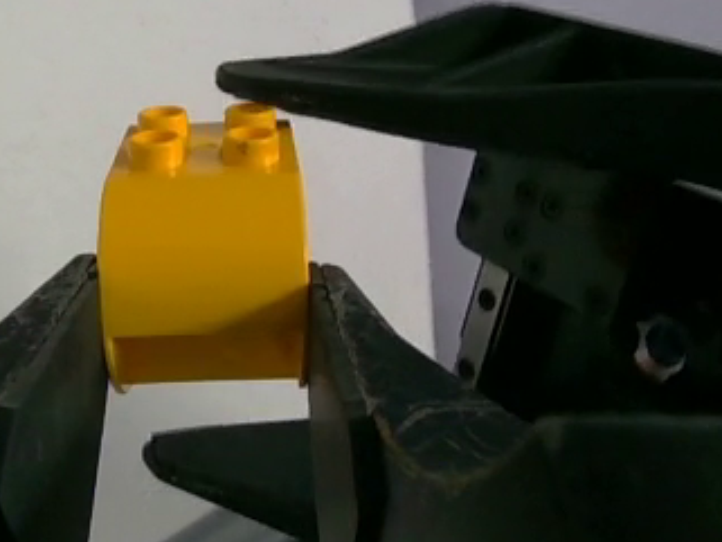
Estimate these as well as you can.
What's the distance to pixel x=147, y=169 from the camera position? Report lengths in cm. 13.5
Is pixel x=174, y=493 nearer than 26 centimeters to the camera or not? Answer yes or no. no
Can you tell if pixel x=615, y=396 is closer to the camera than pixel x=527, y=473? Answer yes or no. no
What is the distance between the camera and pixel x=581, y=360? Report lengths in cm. 22.1
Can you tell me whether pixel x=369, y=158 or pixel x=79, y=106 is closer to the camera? pixel x=79, y=106
